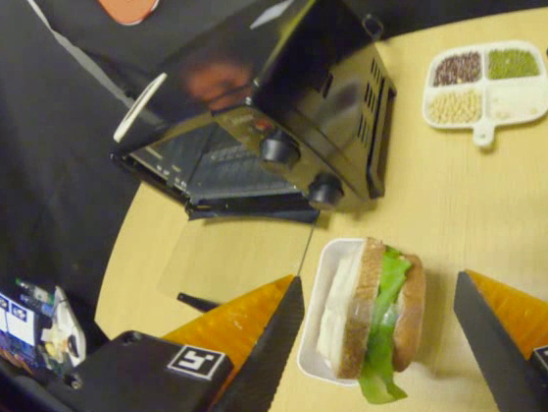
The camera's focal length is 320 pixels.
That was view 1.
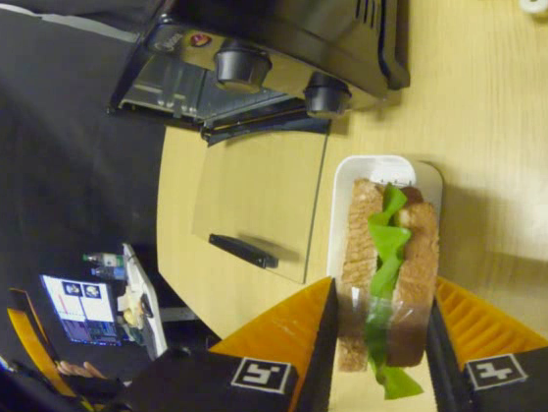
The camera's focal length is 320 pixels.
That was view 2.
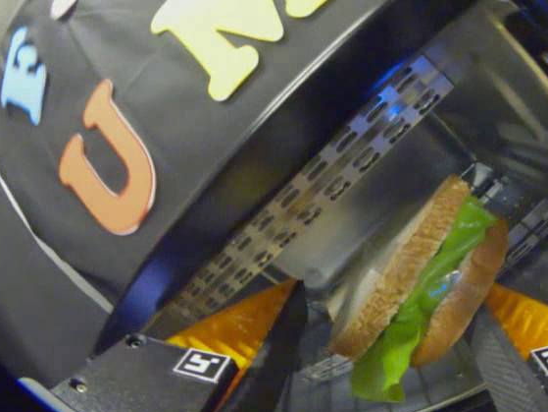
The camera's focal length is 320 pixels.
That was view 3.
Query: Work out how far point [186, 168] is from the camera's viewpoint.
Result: ~56.8cm.
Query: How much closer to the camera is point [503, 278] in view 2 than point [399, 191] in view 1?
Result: 15.9cm.
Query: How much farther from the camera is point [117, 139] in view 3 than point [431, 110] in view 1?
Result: 28.1cm.
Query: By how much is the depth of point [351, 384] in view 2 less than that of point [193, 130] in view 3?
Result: 25.9cm.
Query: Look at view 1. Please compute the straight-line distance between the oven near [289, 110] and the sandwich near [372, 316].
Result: ~18.1cm.
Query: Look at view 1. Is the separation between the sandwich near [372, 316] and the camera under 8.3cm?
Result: No.
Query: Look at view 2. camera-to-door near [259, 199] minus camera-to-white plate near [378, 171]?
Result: ~19.4cm.
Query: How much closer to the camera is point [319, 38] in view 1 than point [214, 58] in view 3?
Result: 23.5cm.
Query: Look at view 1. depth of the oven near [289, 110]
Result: ~24.1cm.
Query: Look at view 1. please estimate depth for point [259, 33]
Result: ~29.7cm.
